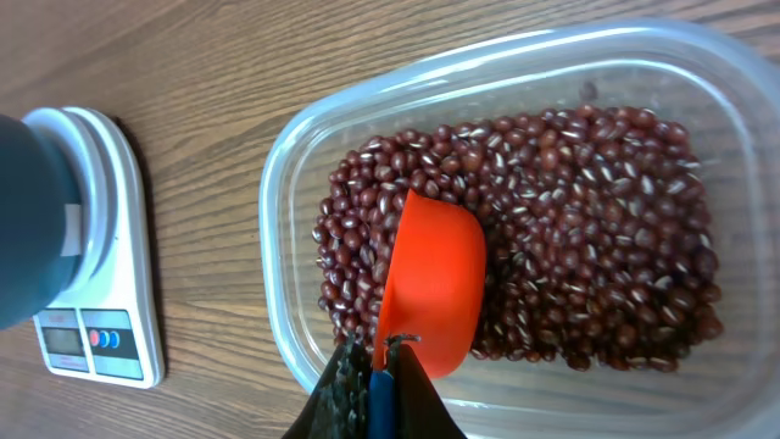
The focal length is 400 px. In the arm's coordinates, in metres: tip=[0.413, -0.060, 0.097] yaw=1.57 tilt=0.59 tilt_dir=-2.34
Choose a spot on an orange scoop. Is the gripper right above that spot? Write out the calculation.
Orange scoop: pixel (434, 287)
Spot straight below the gripper: (418, 337)
Gap right in the picture ≈ 0.004 m
Gap up in the picture ≈ 0.015 m
Picture right, in the arm's axes = (cos(yaw), sin(yaw)) = (cos(1.57), sin(1.57)) = (0.001, 1.000)
Picture up, in the arm's axes = (-sin(yaw), cos(yaw)) = (-1.000, 0.001)
Move = gap right · picture right + gap up · picture up = 0.004 · (0.001, 1.000) + 0.015 · (-1.000, 0.001) = (-0.015, 0.004) m
New position = tip + move = (0.413, -0.060) + (-0.015, 0.004) = (0.398, -0.056) m
Length of the move = √((-0.015)² + 0.004²) = 0.016 m
Lined up (within 0.02 m)? 0.016 < 0.02, so yes
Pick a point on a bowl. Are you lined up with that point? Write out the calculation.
Bowl: pixel (594, 407)
Spot straight below the gripper: (418, 337)
Gap right in the picture ≈ 0.049 m
Gap up in the picture ≈ -0.047 m
Picture right, in the arm's axes = (cos(yaw), sin(yaw)) = (cos(1.57), sin(1.57)) = (0.001, 1.000)
Picture up, in the arm's axes = (-sin(yaw), cos(yaw)) = (-1.000, 0.001)
Move = gap right · picture right + gap up · picture up = 0.049 · (0.001, 1.000) + (-0.047) · (-1.000, 0.001) = (0.047, 0.049) m
New position = tip + move = (0.413, -0.060) + (0.047, 0.049) = (0.460, -0.011) m
Length of the move = √(0.047² + 0.049²) = 0.068 m
Lined up (within 0.02 m)? 0.068 ≥ 0.02, so no
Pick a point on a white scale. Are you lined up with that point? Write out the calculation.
White scale: pixel (95, 327)
Spot straight below the gripper: (418, 337)
Gap right in the picture ≈ -0.298 m
Gap up in the picture ≈ -0.058 m, after correcting for the viewing angle (in raw pixels, the point is above the landing spot)
Picture right, in the arm's axes = (cos(yaw), sin(yaw)) = (cos(1.57), sin(1.57)) = (0.001, 1.000)
Picture up, in the arm's axes = (-sin(yaw), cos(yaw)) = (-1.000, 0.001)
Move = gap right · picture right + gap up · picture up = -0.298 · (0.001, 1.000) + (-0.058) · (-1.000, 0.001) = (0.058, -0.298) m
New position = tip + move = (0.413, -0.060) + (0.058, -0.298) = (0.471, -0.358) m
Length of the move = √(0.058² + (-0.298)²) = 0.304 m
Lined up (within 0.02 m)? 0.304 ≥ 0.02, so no
